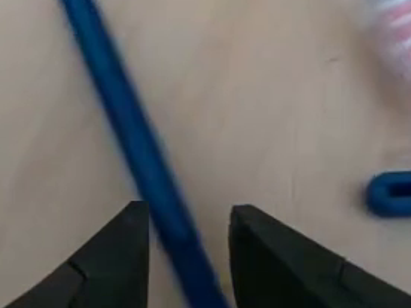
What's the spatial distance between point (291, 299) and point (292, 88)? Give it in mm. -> My estimate is 71mm.
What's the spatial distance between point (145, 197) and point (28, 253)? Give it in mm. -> My estimate is 37mm.
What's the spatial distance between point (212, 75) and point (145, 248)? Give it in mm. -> My estimate is 63mm.
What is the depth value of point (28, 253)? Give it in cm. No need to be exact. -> It's 13cm away.
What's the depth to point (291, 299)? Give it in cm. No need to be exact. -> It's roughly 7cm from the lens.
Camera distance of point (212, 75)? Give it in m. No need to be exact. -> Approximately 0.13m.
